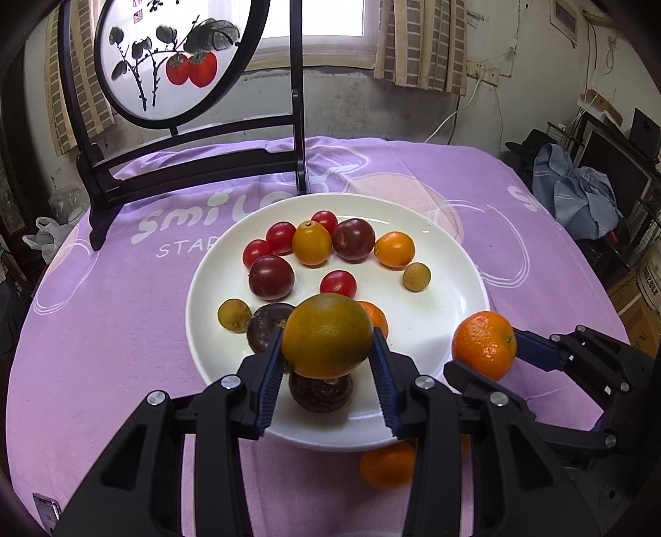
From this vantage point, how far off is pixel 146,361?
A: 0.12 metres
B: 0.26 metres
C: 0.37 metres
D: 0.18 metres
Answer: D
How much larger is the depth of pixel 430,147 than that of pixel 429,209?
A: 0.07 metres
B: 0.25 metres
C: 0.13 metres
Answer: C
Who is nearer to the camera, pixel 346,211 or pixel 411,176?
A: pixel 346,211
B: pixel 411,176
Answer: A
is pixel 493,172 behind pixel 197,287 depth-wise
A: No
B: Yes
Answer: B
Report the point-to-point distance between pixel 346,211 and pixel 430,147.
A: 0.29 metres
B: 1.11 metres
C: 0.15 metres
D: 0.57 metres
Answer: A
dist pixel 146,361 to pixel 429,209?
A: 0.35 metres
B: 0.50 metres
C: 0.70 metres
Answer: A
